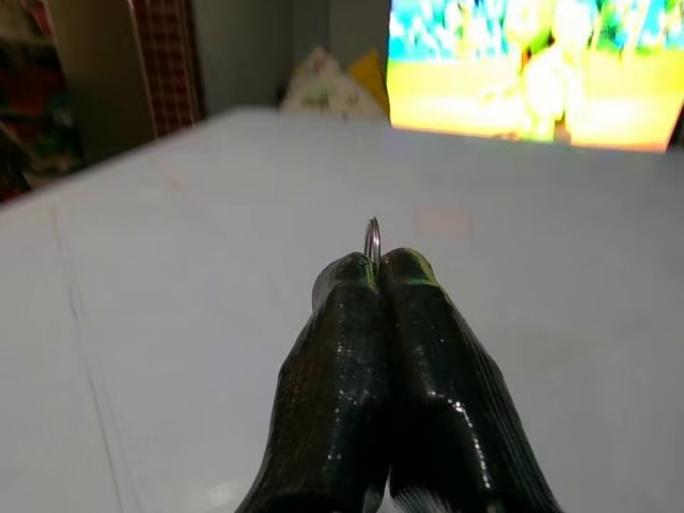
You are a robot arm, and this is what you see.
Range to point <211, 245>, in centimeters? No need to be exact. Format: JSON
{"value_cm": 35}
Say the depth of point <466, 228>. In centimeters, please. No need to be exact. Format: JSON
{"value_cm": 37}
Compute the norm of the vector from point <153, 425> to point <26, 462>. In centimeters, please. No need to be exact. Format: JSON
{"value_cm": 5}
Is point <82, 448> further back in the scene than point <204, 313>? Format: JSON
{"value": false}
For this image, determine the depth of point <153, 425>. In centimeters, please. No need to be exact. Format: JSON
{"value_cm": 19}
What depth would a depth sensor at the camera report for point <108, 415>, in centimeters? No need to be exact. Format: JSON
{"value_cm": 19}
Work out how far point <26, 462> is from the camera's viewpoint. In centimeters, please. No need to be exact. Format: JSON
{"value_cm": 17}
